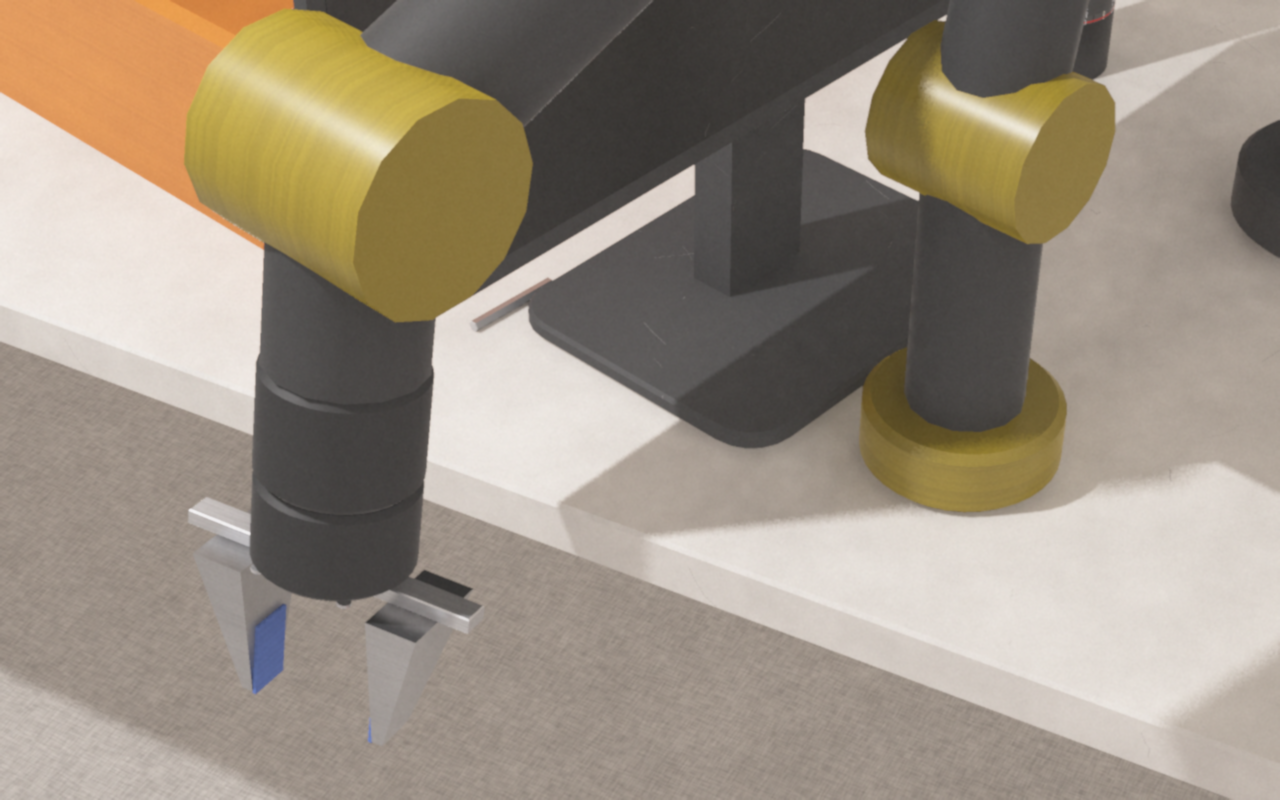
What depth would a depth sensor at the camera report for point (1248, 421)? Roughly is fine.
113 cm
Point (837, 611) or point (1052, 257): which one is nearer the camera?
point (837, 611)
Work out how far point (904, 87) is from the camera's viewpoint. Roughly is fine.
99 cm
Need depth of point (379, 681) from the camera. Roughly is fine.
79 cm
